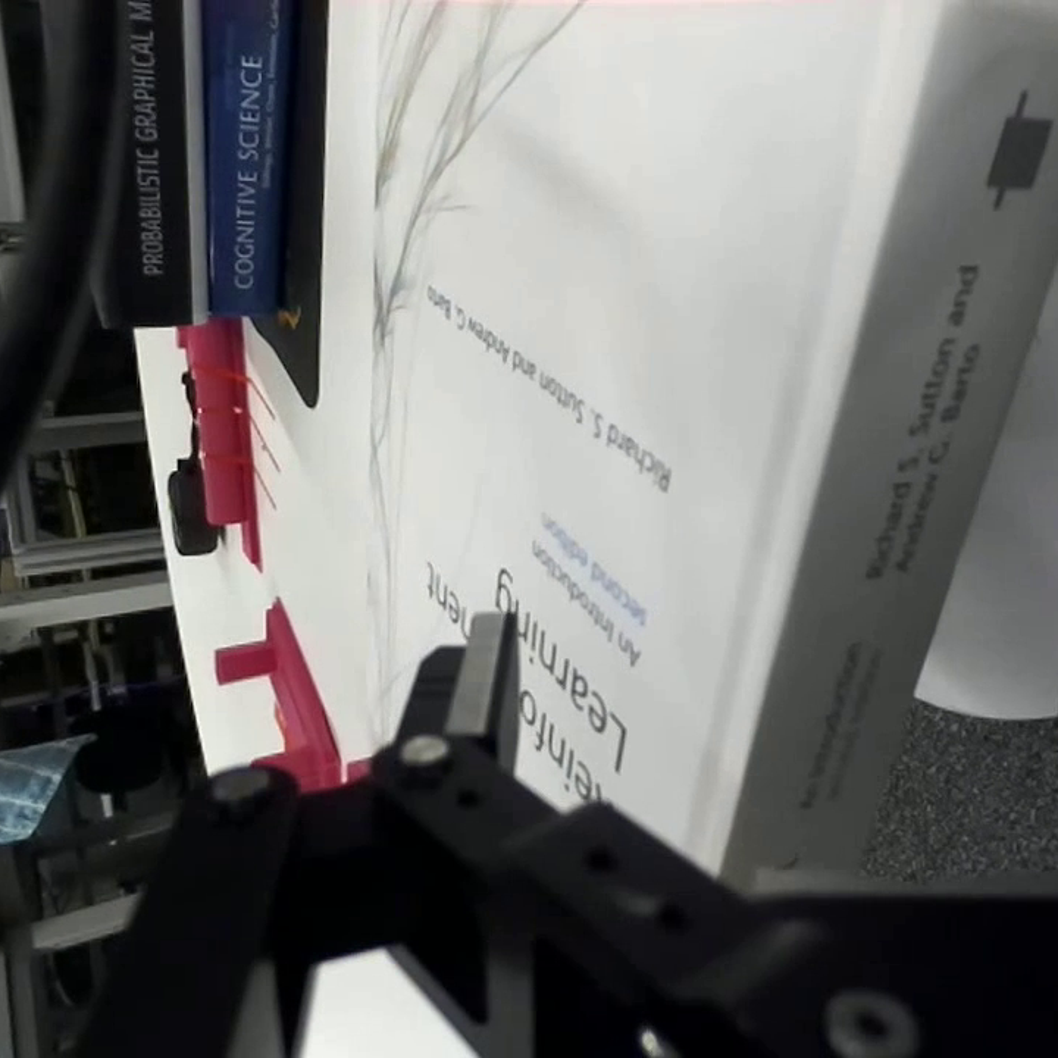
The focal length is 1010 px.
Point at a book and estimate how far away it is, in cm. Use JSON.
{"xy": [250, 232], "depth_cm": 49.1}
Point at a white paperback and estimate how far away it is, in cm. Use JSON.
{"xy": [701, 210], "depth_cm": 15.0}
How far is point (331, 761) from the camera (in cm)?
57.4
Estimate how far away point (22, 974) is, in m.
3.107
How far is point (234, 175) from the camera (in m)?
0.469
